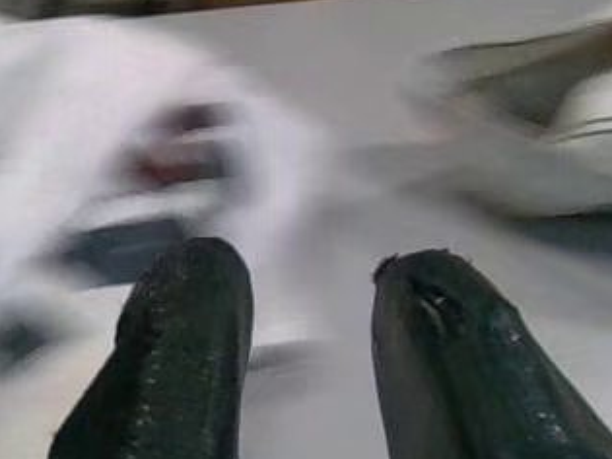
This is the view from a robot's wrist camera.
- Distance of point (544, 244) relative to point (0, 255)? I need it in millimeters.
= 241
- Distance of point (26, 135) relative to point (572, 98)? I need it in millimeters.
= 264
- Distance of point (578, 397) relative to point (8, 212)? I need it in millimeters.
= 240
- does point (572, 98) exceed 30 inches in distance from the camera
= Nope
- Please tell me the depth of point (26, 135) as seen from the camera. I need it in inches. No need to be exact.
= 12
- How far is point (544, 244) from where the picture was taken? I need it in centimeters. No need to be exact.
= 37
